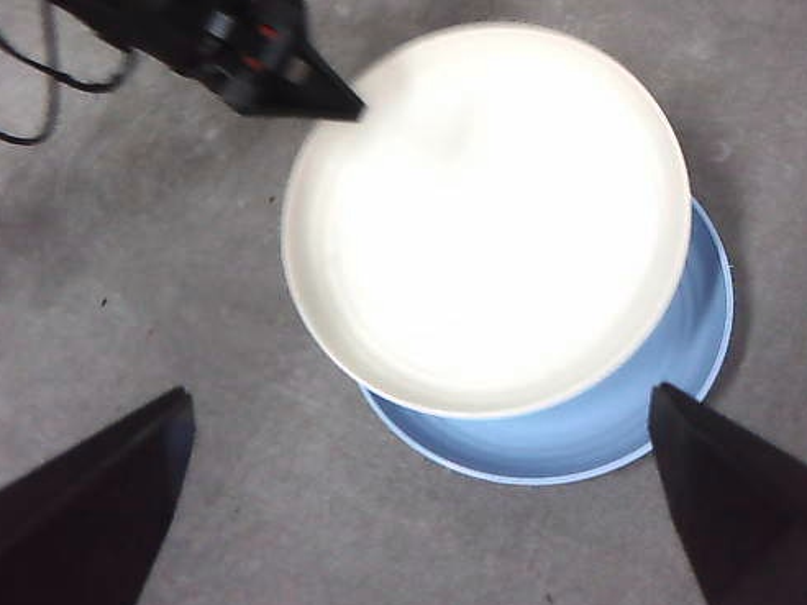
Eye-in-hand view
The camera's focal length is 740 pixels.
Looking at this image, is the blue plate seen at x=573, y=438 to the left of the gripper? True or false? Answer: False
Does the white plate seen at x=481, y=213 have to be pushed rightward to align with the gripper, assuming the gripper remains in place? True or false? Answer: False
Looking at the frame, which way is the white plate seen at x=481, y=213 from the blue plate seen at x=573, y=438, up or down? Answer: Up
